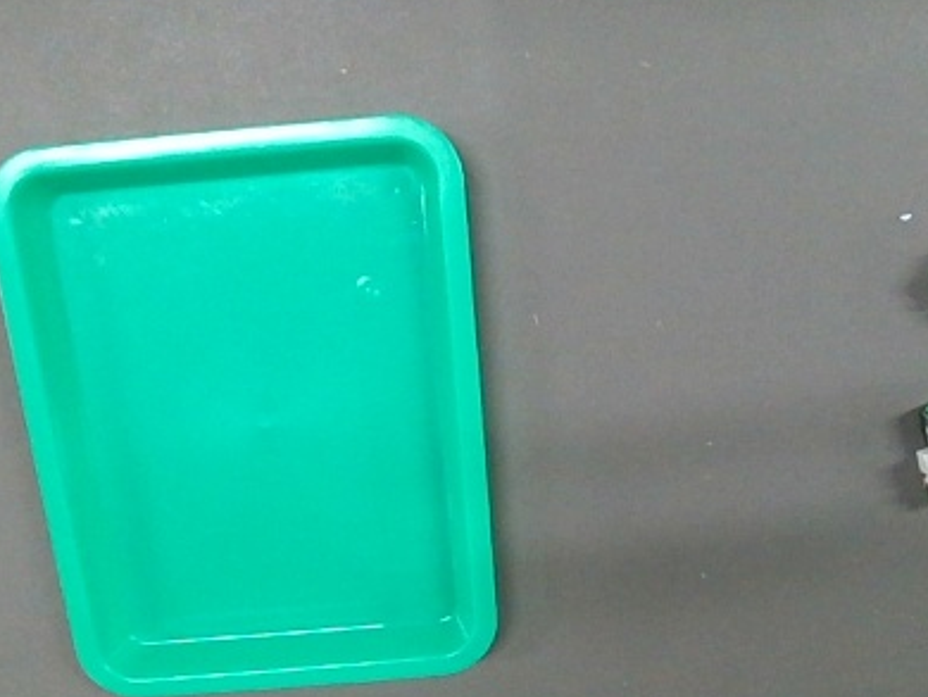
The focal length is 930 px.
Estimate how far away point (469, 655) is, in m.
0.577
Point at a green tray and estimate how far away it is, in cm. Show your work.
Pixel: (239, 308)
Edges: (219, 131), (270, 686)
Apparent span = sqrt((270 - 219)**2 + (686 - 131)**2) = 557 px
Actual span ~ 33.0 cm
Distance = focal length * actual span / apparent span = 930 * 33.0 / 557 = 55.1 cm
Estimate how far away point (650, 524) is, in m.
0.583
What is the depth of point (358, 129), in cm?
49.7
